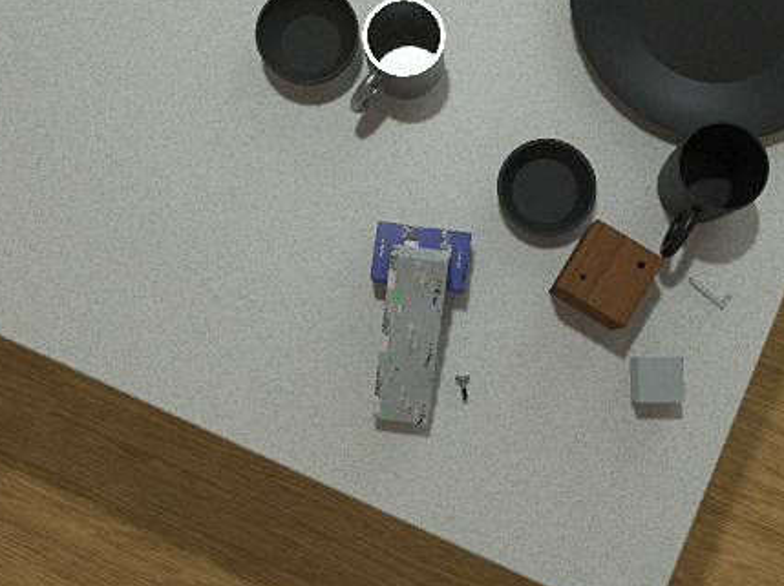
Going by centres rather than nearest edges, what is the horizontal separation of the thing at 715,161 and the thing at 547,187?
0.132 m.
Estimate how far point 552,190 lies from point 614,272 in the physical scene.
0.107 m.
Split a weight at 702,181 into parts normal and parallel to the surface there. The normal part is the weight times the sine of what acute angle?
90 deg.
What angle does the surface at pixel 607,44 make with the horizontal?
21 deg.
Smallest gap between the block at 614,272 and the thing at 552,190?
0.006 m.
